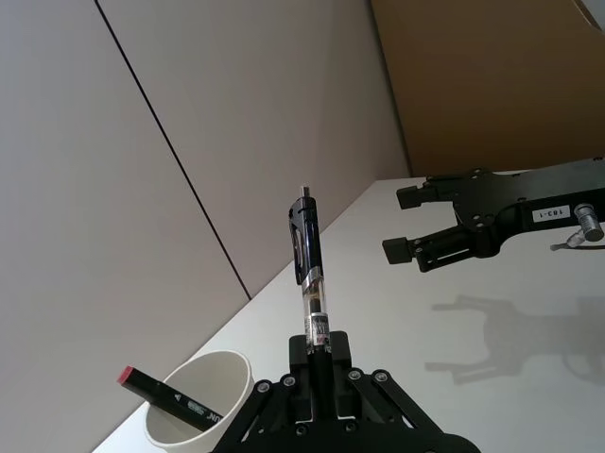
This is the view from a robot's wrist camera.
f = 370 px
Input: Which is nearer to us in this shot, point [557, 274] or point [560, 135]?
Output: point [557, 274]
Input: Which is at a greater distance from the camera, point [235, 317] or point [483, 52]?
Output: point [483, 52]
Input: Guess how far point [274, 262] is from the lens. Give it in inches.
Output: 24.9 inches
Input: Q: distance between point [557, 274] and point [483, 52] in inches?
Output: 18.8 inches
